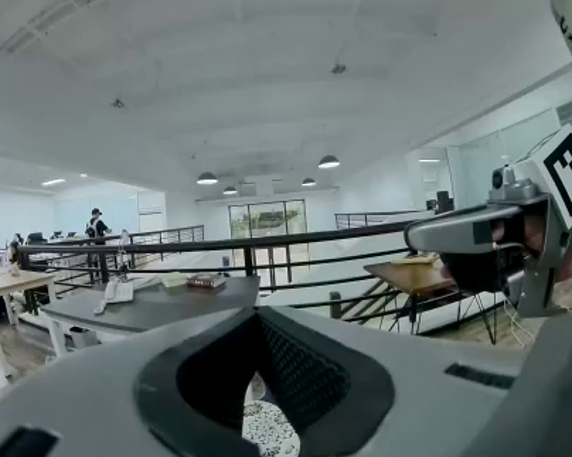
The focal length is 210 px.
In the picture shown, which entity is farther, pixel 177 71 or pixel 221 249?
pixel 177 71

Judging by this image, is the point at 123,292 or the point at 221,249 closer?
the point at 123,292

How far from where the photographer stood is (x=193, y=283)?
52.92 inches

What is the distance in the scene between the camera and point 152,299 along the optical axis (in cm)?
107.8

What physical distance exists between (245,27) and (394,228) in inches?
112.81

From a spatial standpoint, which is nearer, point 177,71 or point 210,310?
point 210,310

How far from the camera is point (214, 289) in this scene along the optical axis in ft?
4.244

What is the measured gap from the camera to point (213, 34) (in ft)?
6.475

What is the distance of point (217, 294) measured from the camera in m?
1.198

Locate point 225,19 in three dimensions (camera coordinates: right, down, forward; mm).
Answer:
(-626, -2491, 1772)

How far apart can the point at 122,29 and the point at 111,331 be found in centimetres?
313.3

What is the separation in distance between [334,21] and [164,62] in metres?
2.447

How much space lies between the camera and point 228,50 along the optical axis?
2308 mm

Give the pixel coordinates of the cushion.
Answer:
(272, 437)

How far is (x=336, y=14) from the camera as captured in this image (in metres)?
1.903

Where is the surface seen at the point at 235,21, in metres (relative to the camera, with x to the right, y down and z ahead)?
(-0.520, -2.508, 1.852)

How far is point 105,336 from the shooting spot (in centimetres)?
154.1

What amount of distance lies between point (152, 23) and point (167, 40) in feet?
1.112
